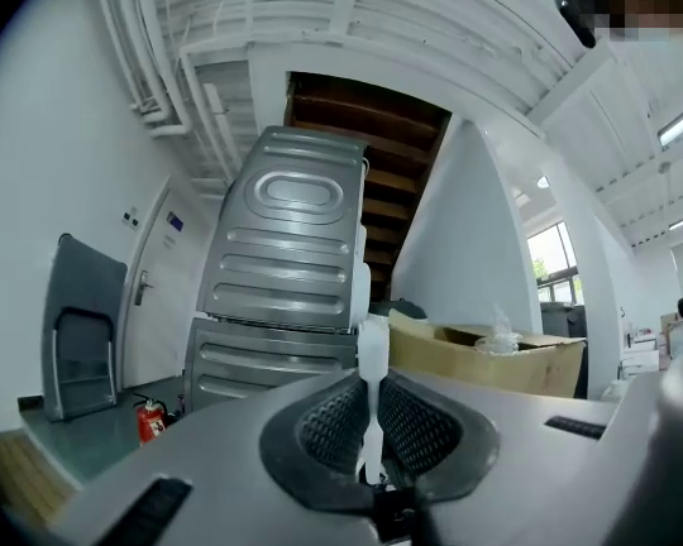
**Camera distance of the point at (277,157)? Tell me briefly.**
Close to 2.3ft.

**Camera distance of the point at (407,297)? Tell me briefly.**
Close to 6.5ft.

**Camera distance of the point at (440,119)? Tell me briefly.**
Close to 4.0ft.

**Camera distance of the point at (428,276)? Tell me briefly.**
Close to 5.3ft.

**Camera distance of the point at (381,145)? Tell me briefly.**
Close to 4.5ft.

